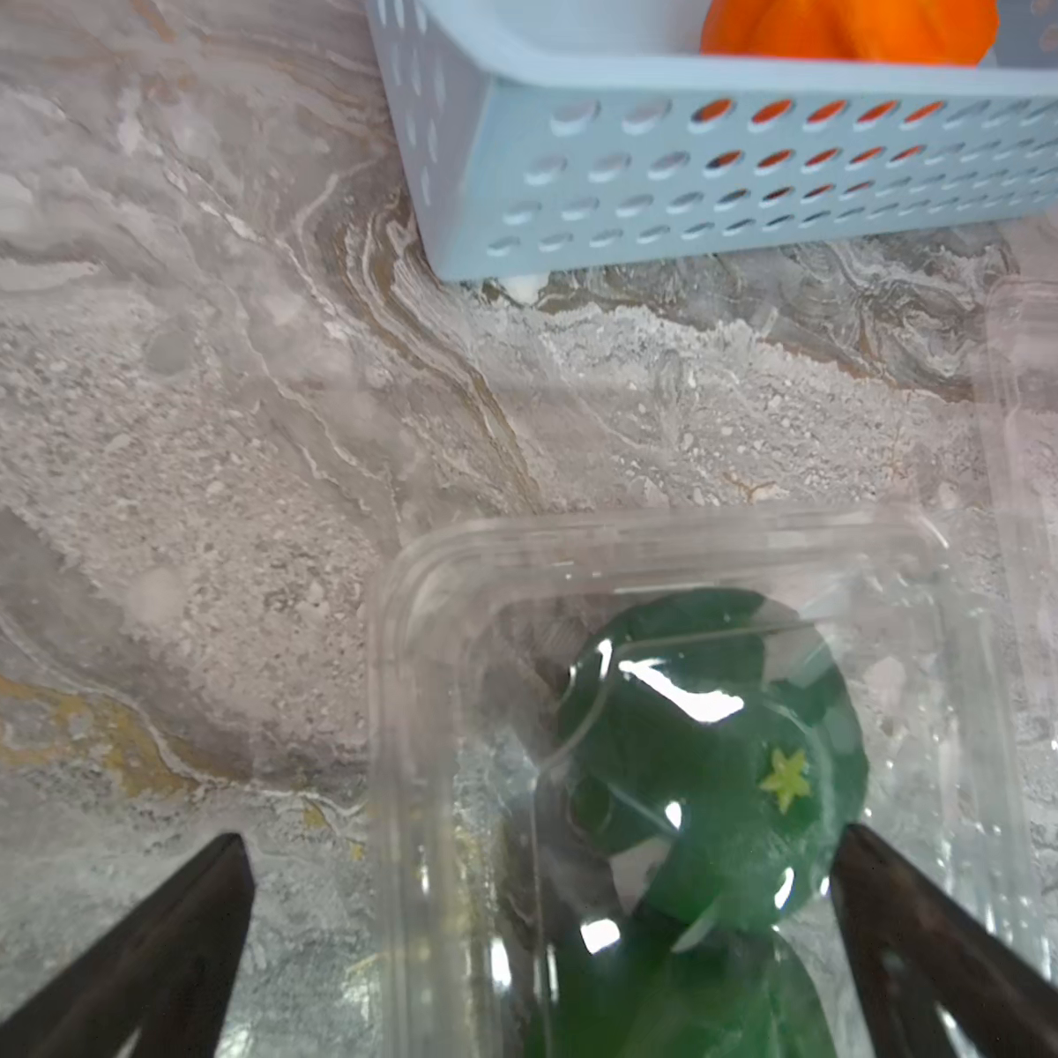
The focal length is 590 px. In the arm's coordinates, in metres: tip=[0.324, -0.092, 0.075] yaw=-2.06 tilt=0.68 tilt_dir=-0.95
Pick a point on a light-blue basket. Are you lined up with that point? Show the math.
Light-blue basket: at (589, 145)
Spot straight below the gripper: (462, 759)
Offset right in the image ≈ 0.010 m
Offset up in the image ≈ 0.120 m
Image right, in the arm's axes = (cos(yaw), sin(yaw)) = (cos(-2.06), sin(-2.06)) = (-0.470, -0.883)
Image up, in the arm's axes = (-sin(yaw), cos(yaw)) = (0.883, -0.470)
Move = offset right × image right + offset up × image up = 0.010 × (-0.470, -0.883) + 0.120 × (0.883, -0.470) = (0.101, -0.065) m
New position = tip + move = (0.324, -0.092) + (0.101, -0.065) = (0.425, -0.157) m
Distance to move = √(0.101² + (-0.065)²) = 0.120 m
Lined up (within 0.02 m)? 0.120 ≥ 0.02, so no
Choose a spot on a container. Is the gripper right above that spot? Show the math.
Container: at (495, 597)
Spot straight below the gripper: (462, 759)
Offset right in the image ≈ 0.008 m
Offset up in the image ≈ 0.040 m
Image right, in the arm's axes = (cos(yaw), sin(yaw)) = (cos(-2.06), sin(-2.06)) = (-0.470, -0.883)
Image up, in the arm's axes = (-sin(yaw), cos(yaw)) = (0.883, -0.470)
Move = offset right × image right + offset up × image up = 0.008 × (-0.470, -0.883) + 0.040 × (0.883, -0.470) = (0.032, -0.026) m
New position = tip + move = (0.324, -0.092) + (0.032, -0.026) = (0.356, -0.118) m
Distance to move = √(0.032² + (-0.026)²) = 0.041 m
Lined up (within 0.02 m)? 0.041 ≥ 0.02, so no
